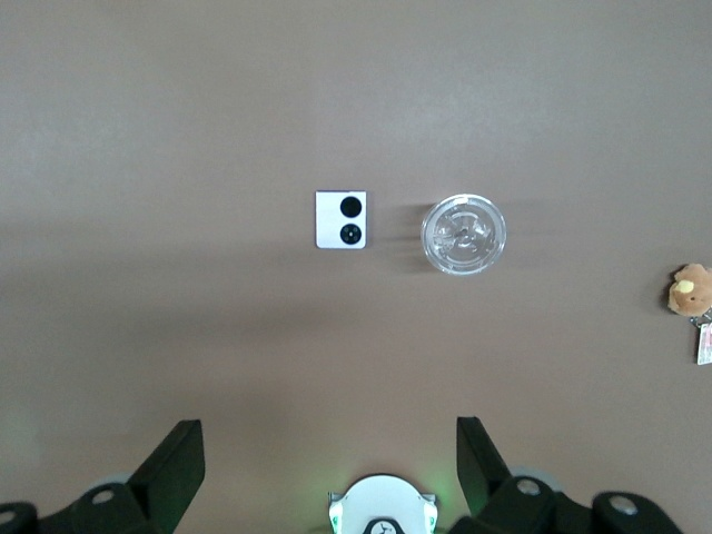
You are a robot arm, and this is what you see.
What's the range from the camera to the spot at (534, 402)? 70.0 cm
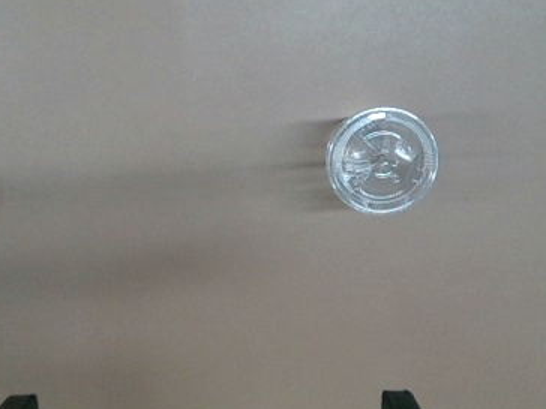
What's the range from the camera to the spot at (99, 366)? 71.4 cm
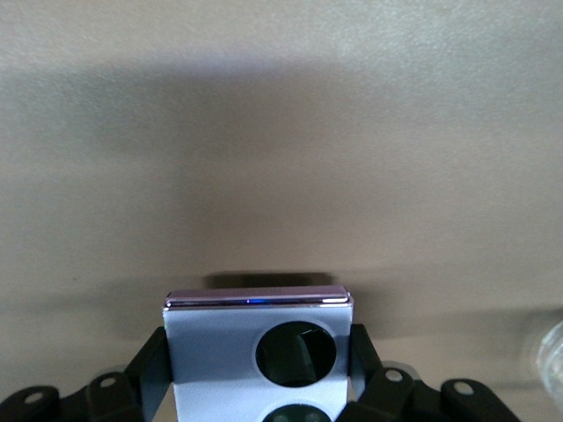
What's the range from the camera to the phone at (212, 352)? 13.2 cm
